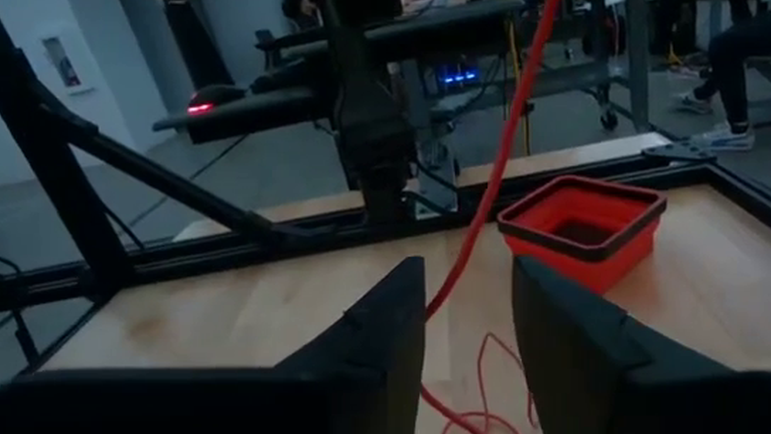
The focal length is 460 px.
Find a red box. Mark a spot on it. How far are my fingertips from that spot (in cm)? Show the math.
Where the fingertips would meet: at (467, 275), depth: about 10.9 cm
Red box: at (581, 224), depth: about 46.7 cm
Ahead = object depth - fingertip depth = 46.7 - 10.9 = 35.8 cm
Right of the fingertips: about 15.1 cm
Down from the fingertips: about 1.0 cm
Straight-line distance = sqrt(ahead^2 + right^2 + down^2) = sqrt(35.8^2 + 15.1^2 + 1.0^2) = 38.9 cm
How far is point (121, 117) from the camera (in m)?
4.848
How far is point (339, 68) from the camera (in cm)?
49.0
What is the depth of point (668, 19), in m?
3.631
